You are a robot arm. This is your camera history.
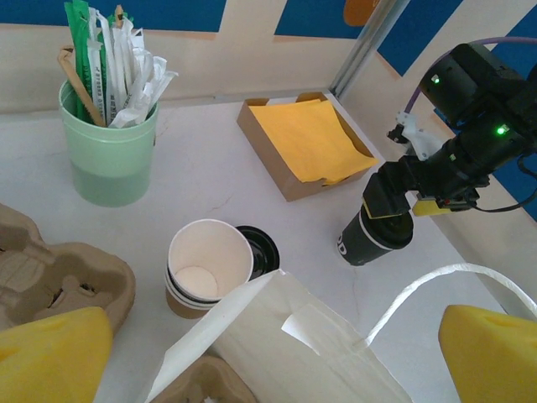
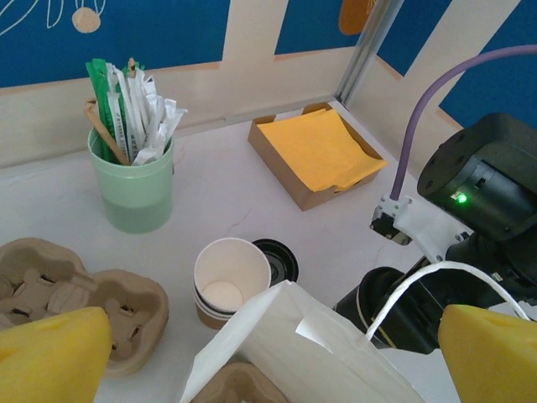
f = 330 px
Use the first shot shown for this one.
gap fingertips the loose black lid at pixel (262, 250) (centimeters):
38.7
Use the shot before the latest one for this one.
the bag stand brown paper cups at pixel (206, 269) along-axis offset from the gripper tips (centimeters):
28.5
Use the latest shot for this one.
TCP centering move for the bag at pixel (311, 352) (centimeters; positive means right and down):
3.5, 17.7
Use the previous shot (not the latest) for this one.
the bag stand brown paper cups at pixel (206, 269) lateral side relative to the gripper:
left
